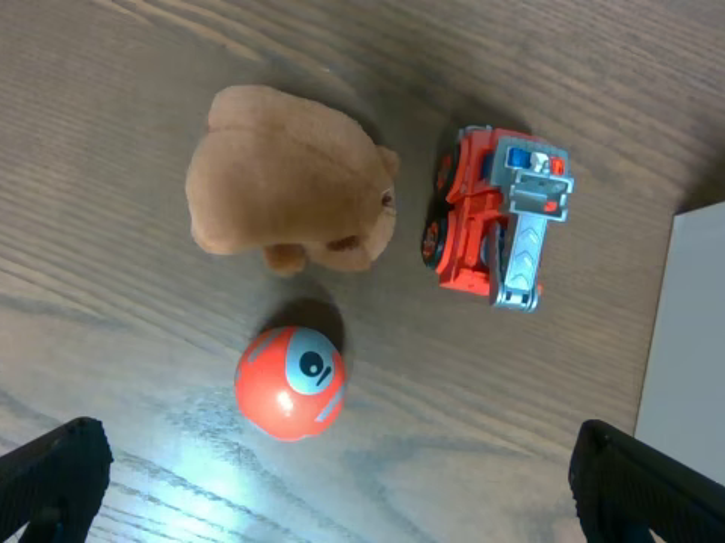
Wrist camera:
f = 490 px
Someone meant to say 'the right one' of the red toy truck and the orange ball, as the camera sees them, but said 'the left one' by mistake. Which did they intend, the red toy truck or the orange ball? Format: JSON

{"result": "the red toy truck"}

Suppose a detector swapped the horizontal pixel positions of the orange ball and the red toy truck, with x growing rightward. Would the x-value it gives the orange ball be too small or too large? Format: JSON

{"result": "too large"}

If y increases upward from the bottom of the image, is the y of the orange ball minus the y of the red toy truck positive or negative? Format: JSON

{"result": "negative"}

